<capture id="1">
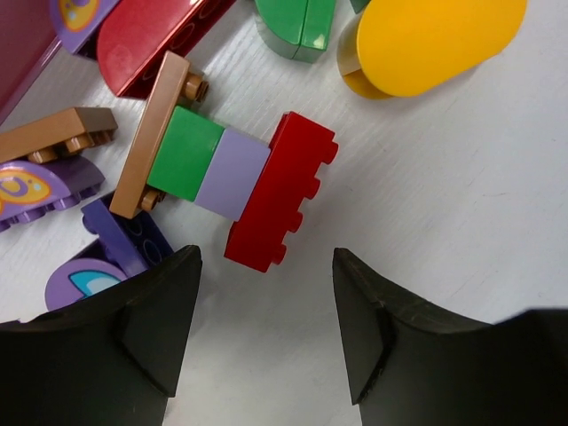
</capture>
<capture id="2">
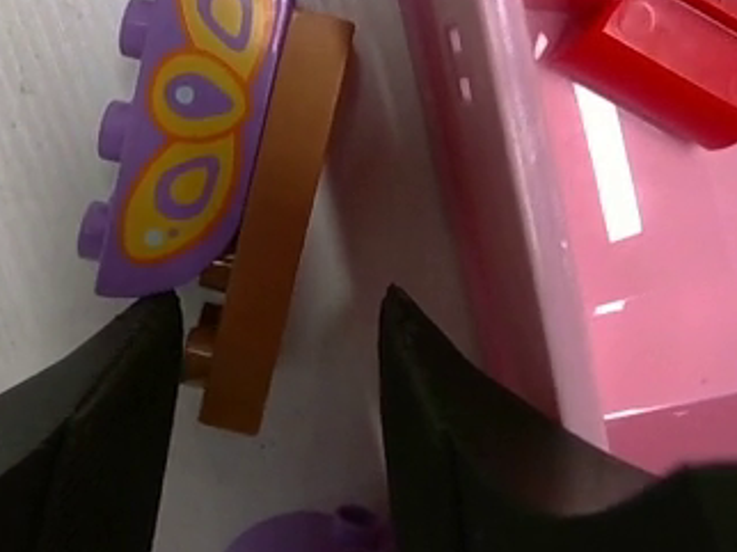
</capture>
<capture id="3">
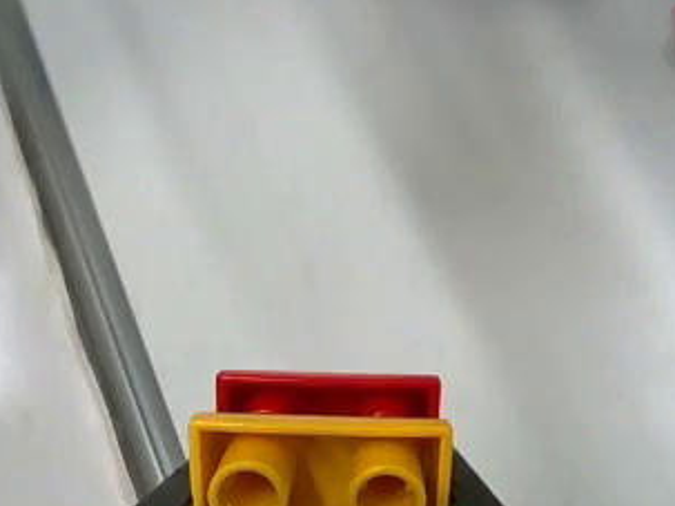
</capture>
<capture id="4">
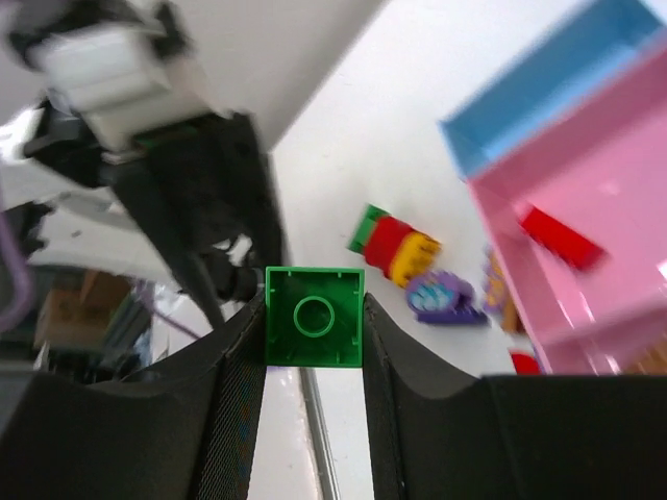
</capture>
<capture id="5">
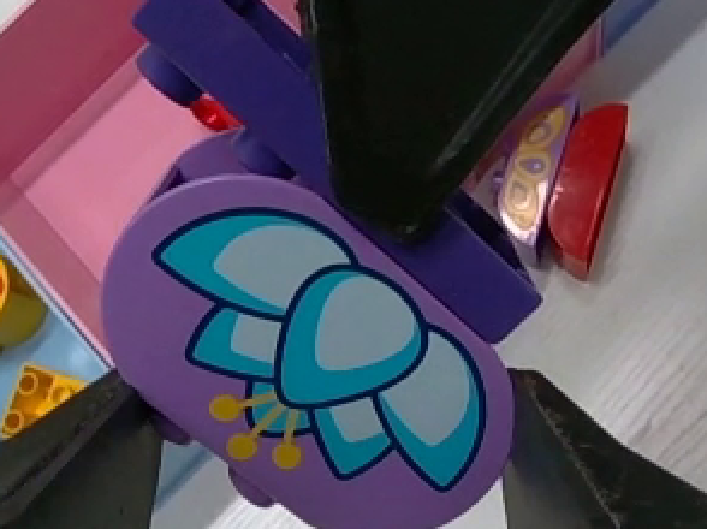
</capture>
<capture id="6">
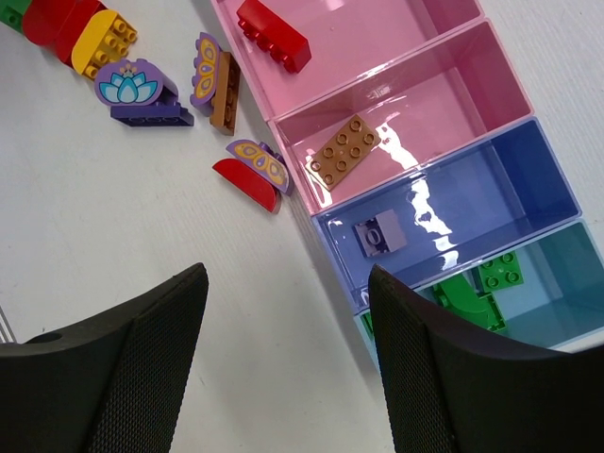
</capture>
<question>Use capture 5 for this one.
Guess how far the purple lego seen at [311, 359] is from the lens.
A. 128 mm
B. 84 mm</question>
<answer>A</answer>
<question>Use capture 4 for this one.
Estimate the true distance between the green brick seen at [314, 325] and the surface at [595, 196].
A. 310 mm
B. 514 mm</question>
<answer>A</answer>
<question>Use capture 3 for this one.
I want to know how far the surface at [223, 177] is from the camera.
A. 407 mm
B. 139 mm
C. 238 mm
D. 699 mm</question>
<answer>A</answer>
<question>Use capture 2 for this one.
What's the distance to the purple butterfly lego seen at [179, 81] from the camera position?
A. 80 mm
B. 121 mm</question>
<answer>B</answer>
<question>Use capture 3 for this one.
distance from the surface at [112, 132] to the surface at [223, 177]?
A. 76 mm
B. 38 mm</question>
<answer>A</answer>
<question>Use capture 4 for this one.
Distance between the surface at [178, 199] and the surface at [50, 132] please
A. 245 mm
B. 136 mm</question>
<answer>B</answer>
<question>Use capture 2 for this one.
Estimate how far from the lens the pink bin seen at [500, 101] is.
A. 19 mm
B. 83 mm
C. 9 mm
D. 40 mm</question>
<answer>B</answer>
